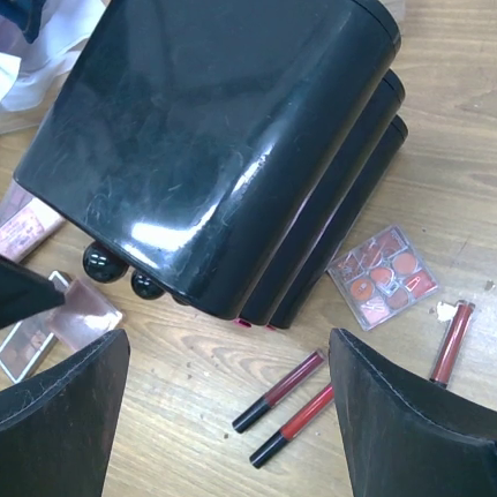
distance left right from fingers to the eyeshadow palette at column 382, row 277, in inches? Round it. Say it as you would aloud. Answer: Five inches to the right.
What is the projected distance from the fingertips to the eyeshadow palette at column 382, row 277 along the approach direction, in inches? Round it. Say it as you would aloud. Answer: Six inches.
